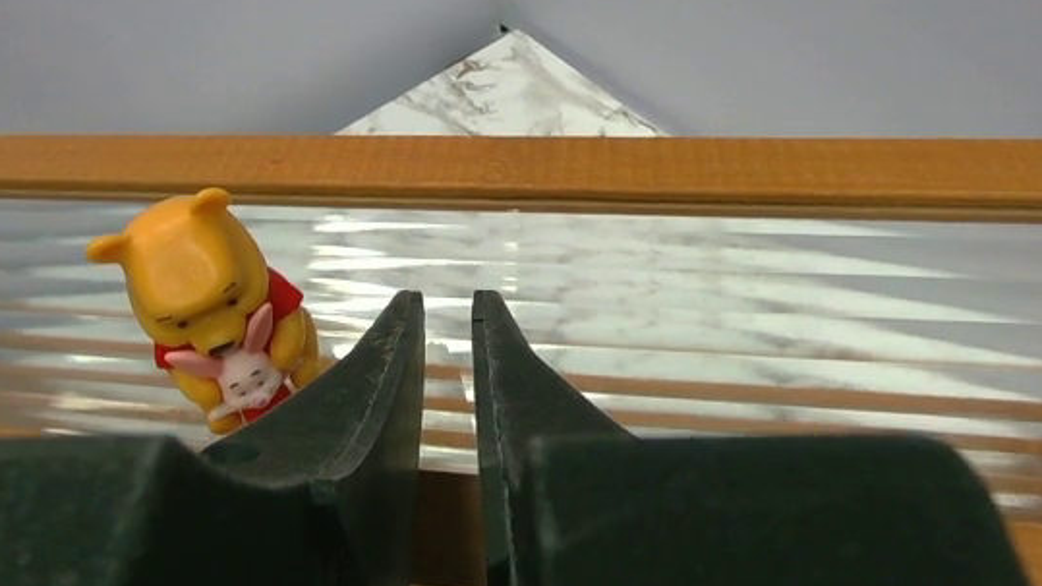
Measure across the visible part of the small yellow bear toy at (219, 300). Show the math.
Actual span ≈ 2.3 cm
Endpoints: (155, 343), (269, 267)
Apparent span = √((269 − 155)² + (343 − 267)²) = 137 px
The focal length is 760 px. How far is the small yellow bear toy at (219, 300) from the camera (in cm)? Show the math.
Depth = focal length × actual span ÷ apparent span = 760 × 2.3 ÷ 137 = 12.8 cm
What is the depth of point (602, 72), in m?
0.619
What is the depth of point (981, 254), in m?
0.160
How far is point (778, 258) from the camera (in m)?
0.167
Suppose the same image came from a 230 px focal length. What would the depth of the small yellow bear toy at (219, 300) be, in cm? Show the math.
Depth = focal length × actual span ÷ apparent span = 230 × 2.3 ÷ 137 = 3.9 cm
